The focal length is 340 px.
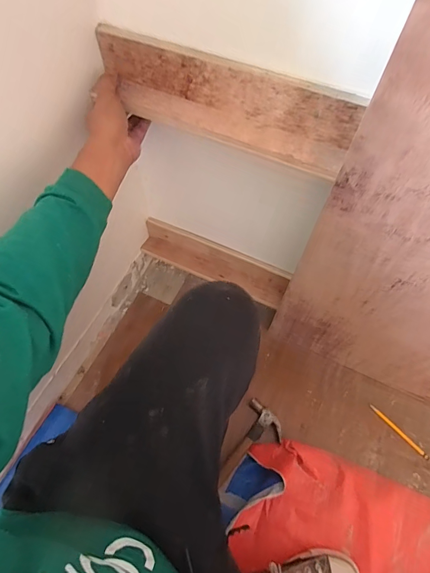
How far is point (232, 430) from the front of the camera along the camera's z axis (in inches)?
30.67

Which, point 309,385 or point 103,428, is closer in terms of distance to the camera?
point 103,428

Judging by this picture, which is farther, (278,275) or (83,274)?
(278,275)

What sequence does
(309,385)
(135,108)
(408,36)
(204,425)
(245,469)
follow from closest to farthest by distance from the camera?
(408,36), (204,425), (135,108), (245,469), (309,385)

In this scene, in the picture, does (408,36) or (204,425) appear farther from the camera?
(204,425)

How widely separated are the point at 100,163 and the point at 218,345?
0.930 ft

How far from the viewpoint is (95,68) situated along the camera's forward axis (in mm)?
523

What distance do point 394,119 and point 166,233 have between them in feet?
1.972

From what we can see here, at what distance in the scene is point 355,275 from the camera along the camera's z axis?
55.8 centimetres

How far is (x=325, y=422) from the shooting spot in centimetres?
80.8

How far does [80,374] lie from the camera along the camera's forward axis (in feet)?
2.805

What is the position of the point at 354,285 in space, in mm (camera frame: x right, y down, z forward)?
(239, -2, 584)

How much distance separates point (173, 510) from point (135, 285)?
0.658 meters

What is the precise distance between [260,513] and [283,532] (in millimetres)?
56

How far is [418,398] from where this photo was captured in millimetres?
814

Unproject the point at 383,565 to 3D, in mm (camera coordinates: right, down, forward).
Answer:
(329, 548, 668)

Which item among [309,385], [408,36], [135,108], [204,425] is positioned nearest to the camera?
[408,36]

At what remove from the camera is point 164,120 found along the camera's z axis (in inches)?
19.28

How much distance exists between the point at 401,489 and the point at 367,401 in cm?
18.6

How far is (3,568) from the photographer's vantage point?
182 millimetres

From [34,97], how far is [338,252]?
0.490 metres

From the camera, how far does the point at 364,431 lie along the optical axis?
0.796m

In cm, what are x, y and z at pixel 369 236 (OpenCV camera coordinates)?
(21.6, -7.0, 47.8)
